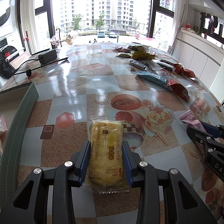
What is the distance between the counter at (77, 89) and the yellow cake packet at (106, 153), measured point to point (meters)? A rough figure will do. 0.13 m
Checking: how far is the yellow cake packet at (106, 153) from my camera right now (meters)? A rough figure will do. 0.10 m
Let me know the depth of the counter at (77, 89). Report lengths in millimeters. 187 mm
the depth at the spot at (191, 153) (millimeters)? 114 mm
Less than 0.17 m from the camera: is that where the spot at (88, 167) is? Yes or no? yes
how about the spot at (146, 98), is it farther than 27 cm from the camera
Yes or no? no
